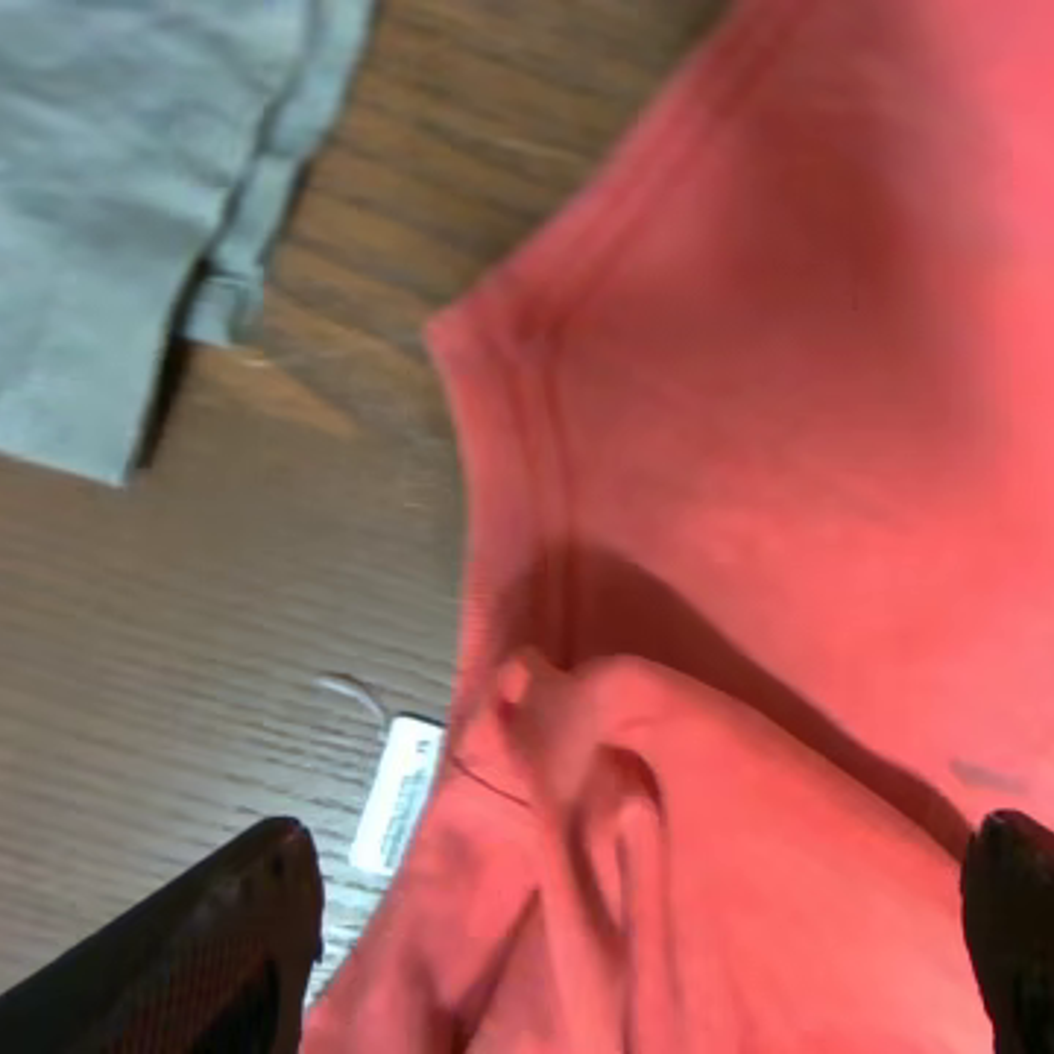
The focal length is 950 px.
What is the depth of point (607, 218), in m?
0.201
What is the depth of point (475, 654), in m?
0.195
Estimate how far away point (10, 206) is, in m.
0.176
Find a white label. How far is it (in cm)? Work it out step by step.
Position in the image: (414, 742)
Opposite edges: (374, 870), (421, 722)
Span in the image = sqrt((421 - 374)^2 + (870 - 722)^2) = 155 px
Real span ≈ 3.2 cm
Depth = focal length * real span / span in the image = 950 * 3.2 / 155 = 19.6 cm
